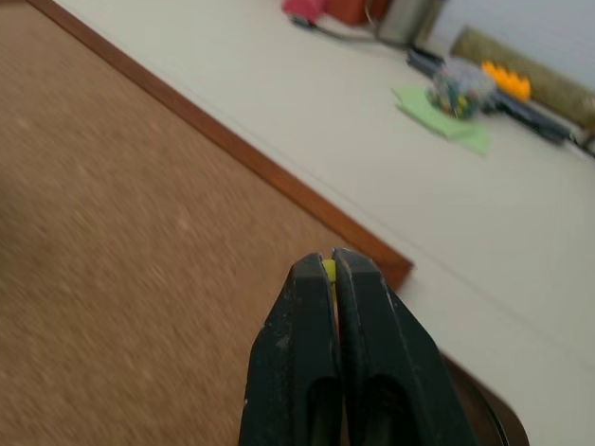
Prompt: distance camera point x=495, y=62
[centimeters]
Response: Its depth is about 55.3 cm.

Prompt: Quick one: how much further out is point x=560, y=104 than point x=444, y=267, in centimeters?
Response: by 26.8 cm

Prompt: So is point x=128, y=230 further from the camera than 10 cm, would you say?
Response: yes

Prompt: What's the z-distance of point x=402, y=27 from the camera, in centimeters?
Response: It's 50.7 cm away.

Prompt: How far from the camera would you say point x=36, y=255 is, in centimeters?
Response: Somewhere near 17.4 cm.

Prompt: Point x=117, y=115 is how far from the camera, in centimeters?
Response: The depth is 25.8 cm.

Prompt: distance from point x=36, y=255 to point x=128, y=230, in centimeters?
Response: Straight line: 4.3 cm.

